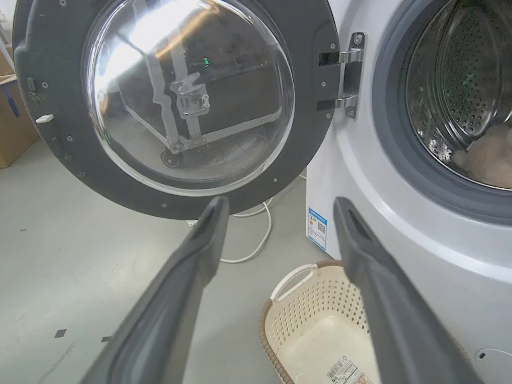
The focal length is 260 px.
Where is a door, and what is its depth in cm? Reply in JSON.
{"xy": [180, 101], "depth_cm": 33.0}
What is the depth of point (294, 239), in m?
0.802
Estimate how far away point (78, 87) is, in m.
0.339
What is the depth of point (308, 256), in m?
0.743
